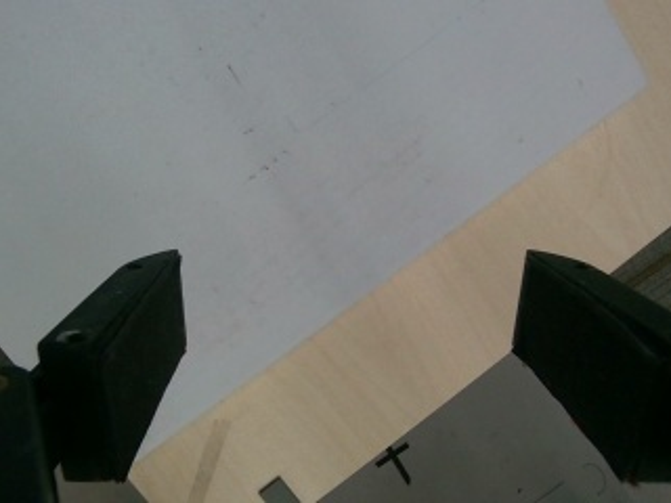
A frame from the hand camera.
Q1. what is distance of point (229, 351) to the camera
In centimetres, please.
A1. 31.9 cm

Q2. Is point (470, 212) nearer the camera than point (521, 411), or is it the reverse?
A2. point (470, 212)

Q3. What's the as-the-crow-flies distance from point (521, 411) to point (470, 112)? In centimetres, please.
A3. 100.1 cm

Q4. Please tell me the depth of point (409, 281) as seen from the camera. In centimetres, please.
A4. 35.8 cm

Q5. does point (535, 137) exceed 70 cm in distance from the camera
A5. no

Q6. In the actual world, point (229, 351) is how far from point (122, 107)? In centimetres, please.
A6. 18.1 cm

Q7. What depth would a depth sensor at the camera report for point (122, 107)? In centimetres, please.
A7. 29.5 cm

